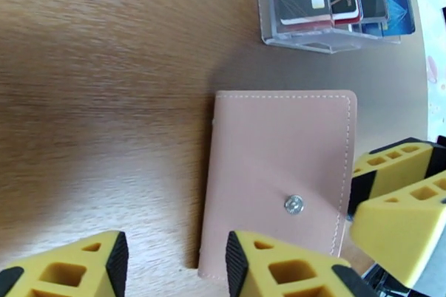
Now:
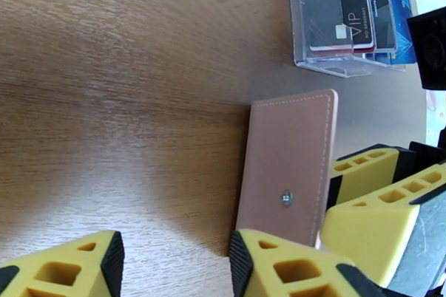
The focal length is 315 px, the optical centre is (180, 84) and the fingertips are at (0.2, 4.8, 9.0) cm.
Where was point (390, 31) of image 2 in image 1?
out of view
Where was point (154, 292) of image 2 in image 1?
out of view
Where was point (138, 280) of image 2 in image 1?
out of view
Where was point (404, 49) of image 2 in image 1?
[398, 18]
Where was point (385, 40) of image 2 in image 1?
[374, 7]
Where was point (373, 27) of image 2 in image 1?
out of view
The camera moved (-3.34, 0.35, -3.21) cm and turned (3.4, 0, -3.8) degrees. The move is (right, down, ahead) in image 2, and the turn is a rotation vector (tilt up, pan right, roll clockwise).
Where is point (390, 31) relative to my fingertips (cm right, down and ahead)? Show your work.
Match in image 1: out of view, so can't triangulate
Depth ~ 21.4 cm
Right of the camera ~ 17.7 cm
Down from the camera ~ -4.5 cm
From the fingertips = (right, down, depth) - fingertips = (17.7, -4.5, 21.4) - (0.2, 4.8, 9.0) = (17.5, -9.3, 12.4) cm
Would the fingertips close on that exact spot? no
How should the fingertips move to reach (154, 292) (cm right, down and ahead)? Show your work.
Match in image 1: out of view, so can't triangulate
Depth ~ 14.8 cm
Right of the camera ~ -1.5 cm
Down from the camera ~ 11.9 cm
From the fingertips = (right, down, depth) - fingertips = (-1.5, 11.9, 14.8) - (0.2, 4.8, 9.0) = (-1.7, 7.1, 5.8) cm
Would the fingertips close on that exact spot? no
